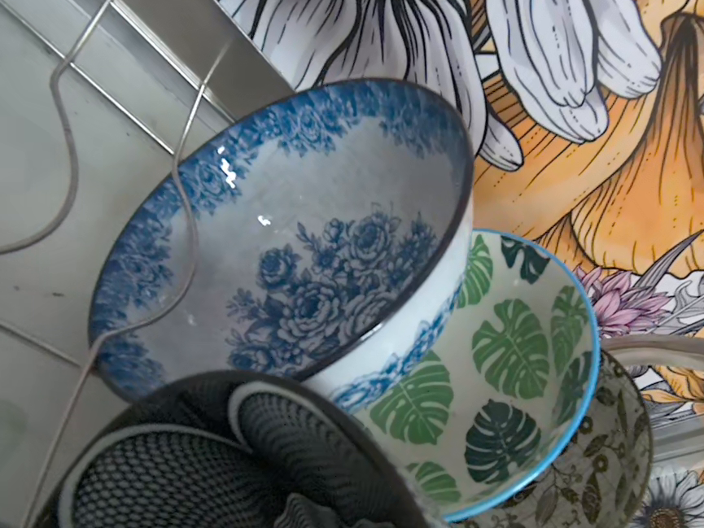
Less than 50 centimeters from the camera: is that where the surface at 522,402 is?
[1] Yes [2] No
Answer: 1
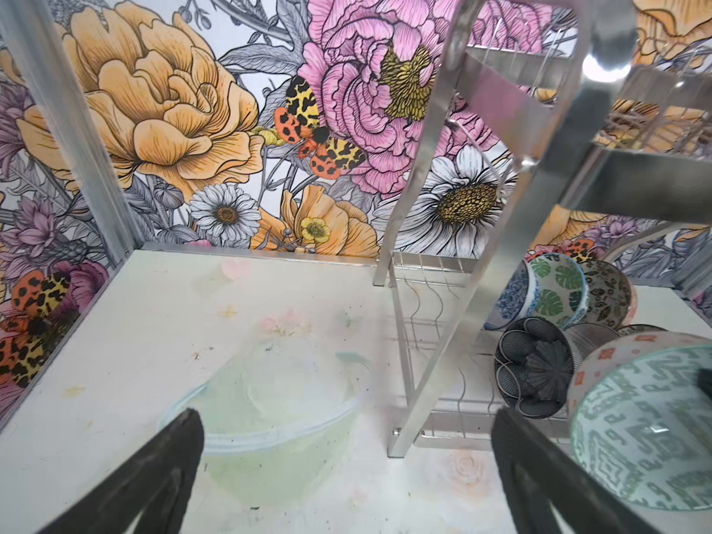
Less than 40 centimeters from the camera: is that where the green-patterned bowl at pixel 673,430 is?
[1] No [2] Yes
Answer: 2
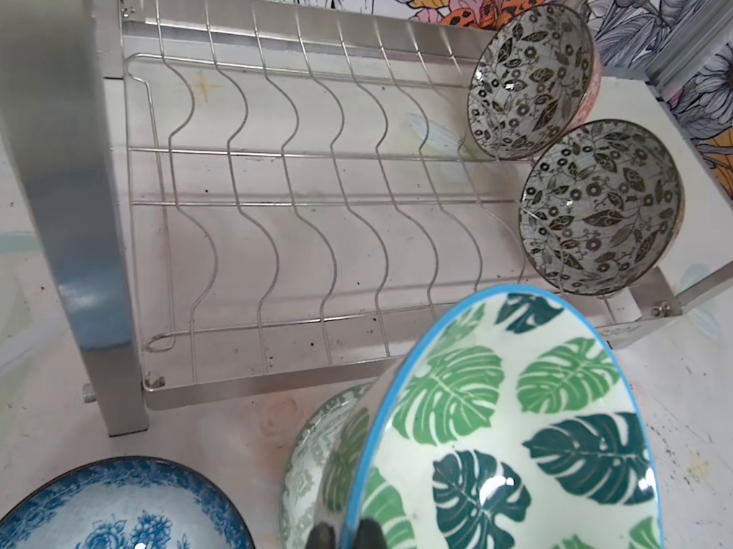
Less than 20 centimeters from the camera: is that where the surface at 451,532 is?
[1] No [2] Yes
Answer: 2
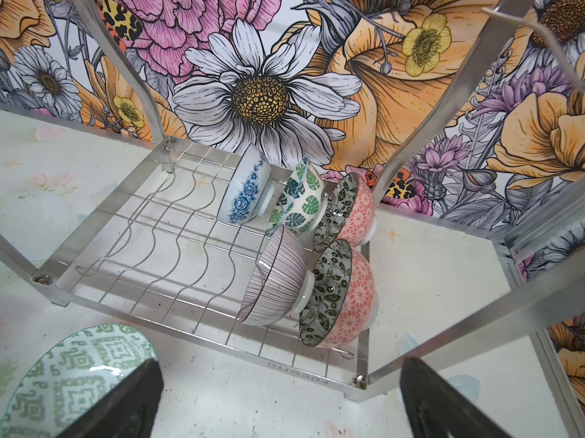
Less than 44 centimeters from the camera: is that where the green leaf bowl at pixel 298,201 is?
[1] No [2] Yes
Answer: 2
